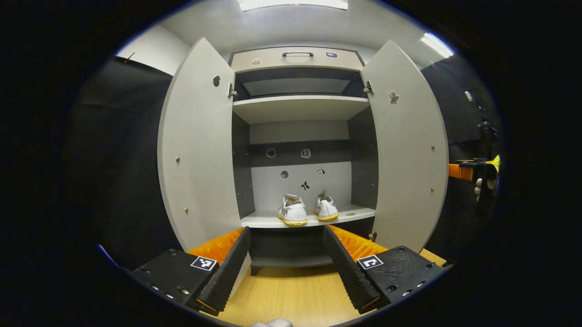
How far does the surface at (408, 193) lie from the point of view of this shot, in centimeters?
Approx. 25.5 centimeters.
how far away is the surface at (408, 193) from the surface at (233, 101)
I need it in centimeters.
Approx. 57.7 centimeters.
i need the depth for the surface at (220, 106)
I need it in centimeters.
Approx. 31.0 centimeters.
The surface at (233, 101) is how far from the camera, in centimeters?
Approx. 40.1 centimeters.
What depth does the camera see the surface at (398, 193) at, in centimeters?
Approx. 29.8 centimeters.
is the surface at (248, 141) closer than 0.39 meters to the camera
No.
